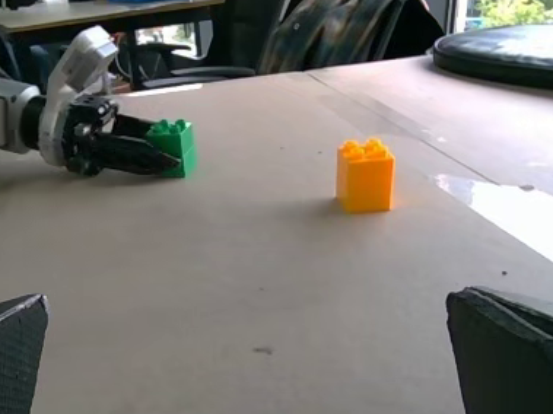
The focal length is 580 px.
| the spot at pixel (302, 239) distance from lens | 362 millimeters |
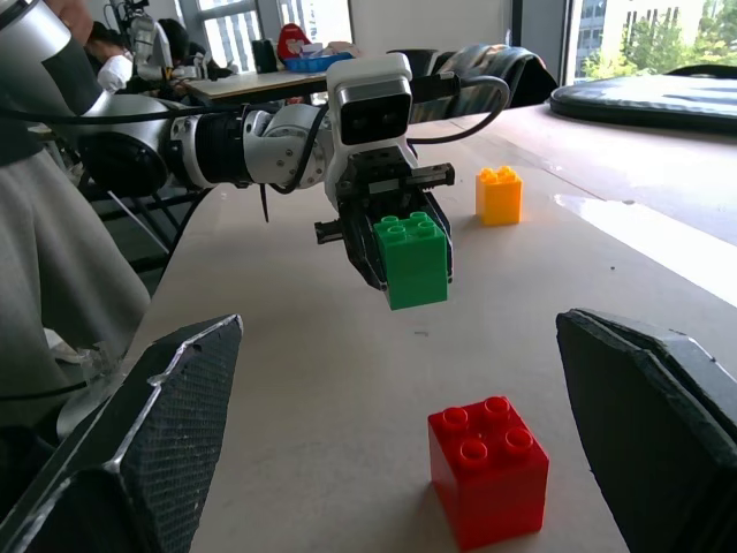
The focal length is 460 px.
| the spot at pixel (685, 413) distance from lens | 61 millimeters |
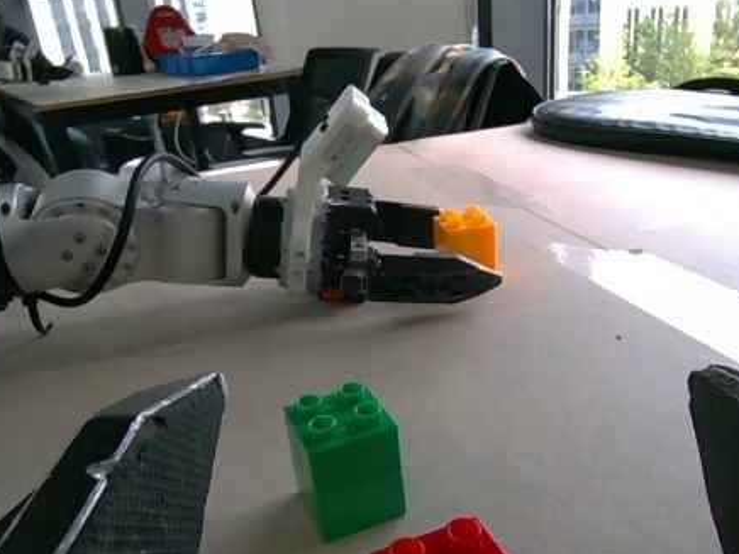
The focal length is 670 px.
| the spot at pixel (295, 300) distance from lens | 400 millimeters |
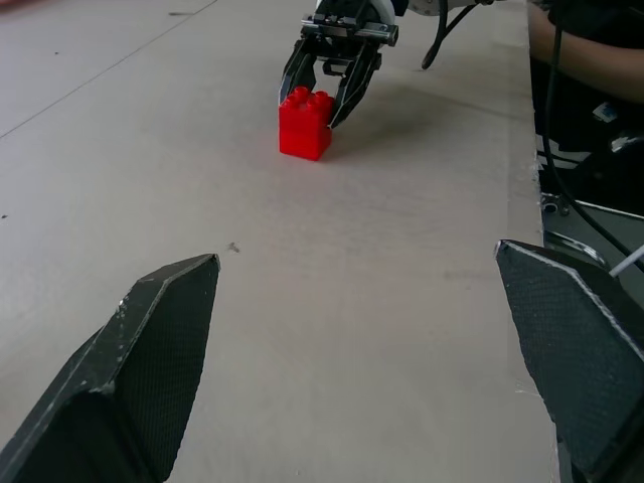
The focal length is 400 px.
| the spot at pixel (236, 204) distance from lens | 252 millimeters |
